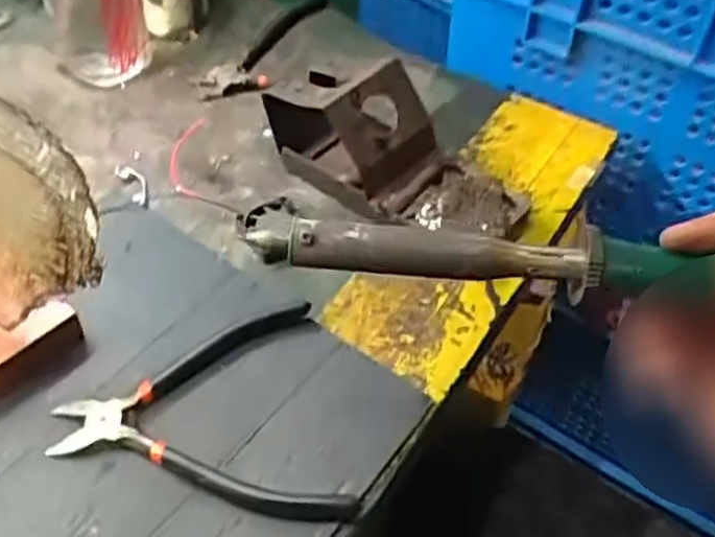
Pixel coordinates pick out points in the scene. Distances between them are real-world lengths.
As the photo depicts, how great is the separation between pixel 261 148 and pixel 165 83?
0.364ft

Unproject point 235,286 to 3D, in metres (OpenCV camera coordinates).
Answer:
(-0.074, 0.011, 0.476)

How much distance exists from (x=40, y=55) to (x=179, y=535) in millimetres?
432

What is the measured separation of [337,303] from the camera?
476 millimetres

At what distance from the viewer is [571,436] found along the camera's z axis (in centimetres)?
89.3

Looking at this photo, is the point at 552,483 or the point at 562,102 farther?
the point at 562,102

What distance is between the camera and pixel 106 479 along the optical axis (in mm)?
384

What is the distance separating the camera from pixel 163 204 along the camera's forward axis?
51.3cm

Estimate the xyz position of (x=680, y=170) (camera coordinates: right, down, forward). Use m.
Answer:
(0.253, -0.077, 0.620)

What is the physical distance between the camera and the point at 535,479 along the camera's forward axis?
0.588 m

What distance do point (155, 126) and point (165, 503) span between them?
0.968 ft

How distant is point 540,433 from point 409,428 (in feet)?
1.655

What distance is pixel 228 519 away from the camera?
0.378 m

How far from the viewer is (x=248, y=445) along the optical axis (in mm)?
406

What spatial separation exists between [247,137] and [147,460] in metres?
0.271

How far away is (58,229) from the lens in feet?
1.243

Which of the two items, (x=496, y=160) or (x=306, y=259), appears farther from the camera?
(x=496, y=160)

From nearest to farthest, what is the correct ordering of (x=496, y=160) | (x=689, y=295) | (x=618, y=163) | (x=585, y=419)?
(x=689, y=295), (x=496, y=160), (x=618, y=163), (x=585, y=419)

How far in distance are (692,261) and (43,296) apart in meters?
0.309

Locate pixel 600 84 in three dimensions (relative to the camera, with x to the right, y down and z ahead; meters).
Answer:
(0.185, -0.140, 0.599)

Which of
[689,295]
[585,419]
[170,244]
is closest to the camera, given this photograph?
[689,295]

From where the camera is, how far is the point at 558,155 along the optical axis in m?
0.579
